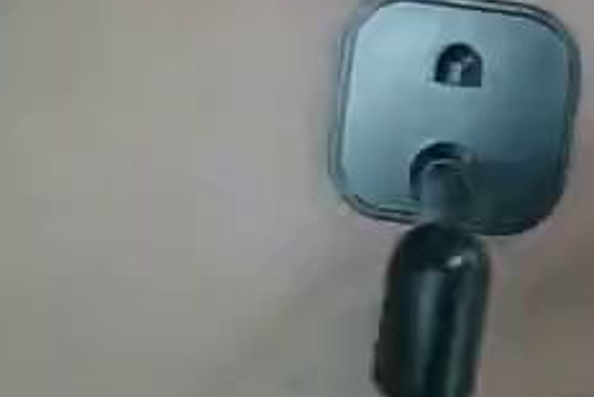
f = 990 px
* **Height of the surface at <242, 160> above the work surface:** 0.0 inches
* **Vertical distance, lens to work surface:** 21.0 inches
